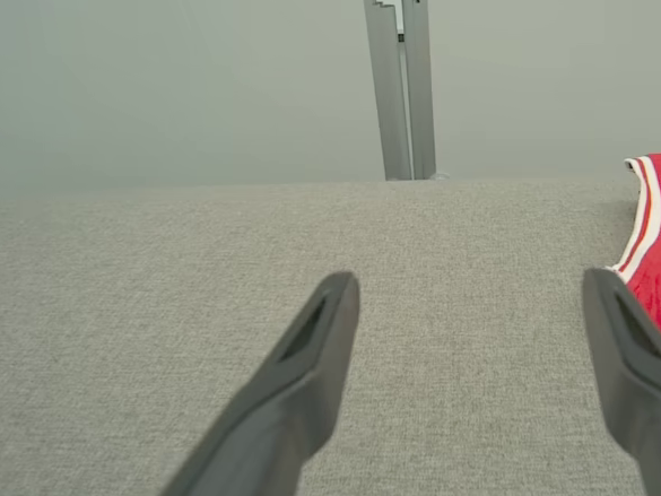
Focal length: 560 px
- distance from camera to pixel (93, 122)?
- 85.3 cm
- Tell me the distance between the camera and pixel (366, 141).
- 77.5 cm
- Give the 3D distance separating pixel (366, 141) and pixel (93, 122).
- 38.3 cm
- Can you estimate how far pixel (252, 128) is from pixel (598, 124)?
- 46.8 cm
- How far is pixel (598, 124) from where the picture was taken?
- 68.4 cm
- Which of these two is further from the camera: pixel (642, 33), pixel (252, 128)?
- pixel (252, 128)
